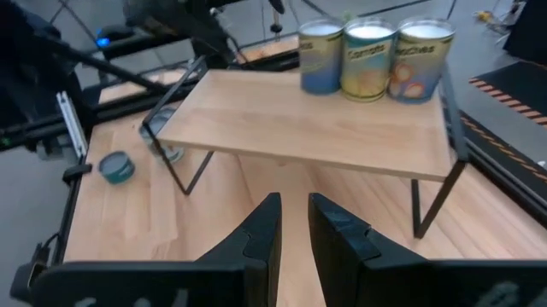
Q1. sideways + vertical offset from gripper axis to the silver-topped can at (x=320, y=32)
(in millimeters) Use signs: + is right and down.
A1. (55, -80)

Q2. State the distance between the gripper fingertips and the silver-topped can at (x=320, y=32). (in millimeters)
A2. 327

